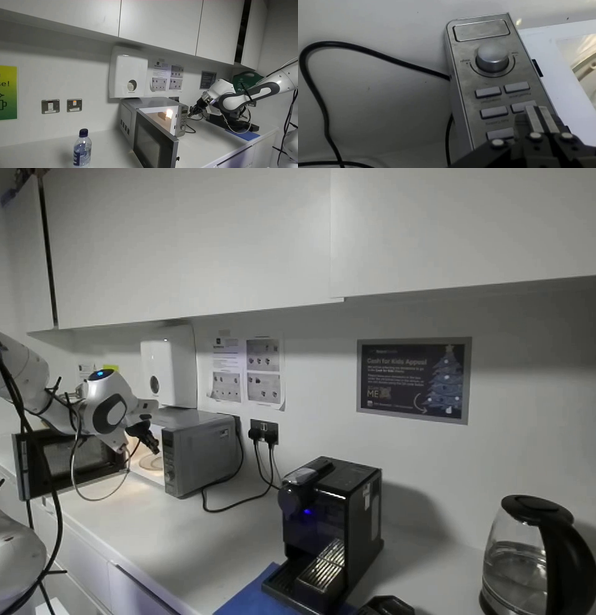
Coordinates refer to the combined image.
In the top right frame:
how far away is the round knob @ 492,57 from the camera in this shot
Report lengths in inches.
9.8 in

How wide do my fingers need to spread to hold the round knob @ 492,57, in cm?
3.2 cm

